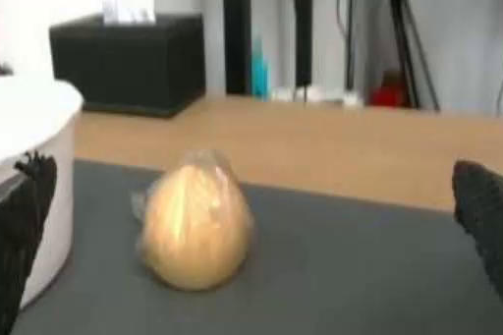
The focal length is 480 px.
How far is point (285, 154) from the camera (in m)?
0.532
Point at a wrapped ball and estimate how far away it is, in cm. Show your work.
Pixel: (197, 232)
Endpoints: (142, 251), (245, 199)
Apparent span = sqrt((245 - 142)^2 + (251 - 199)^2) = 115 px
Actual span ≈ 7.9 cm
Depth = focal length * actual span / apparent span = 480 * 7.9 / 115 = 33.0 cm
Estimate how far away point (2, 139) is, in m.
0.456
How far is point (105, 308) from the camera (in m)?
0.326
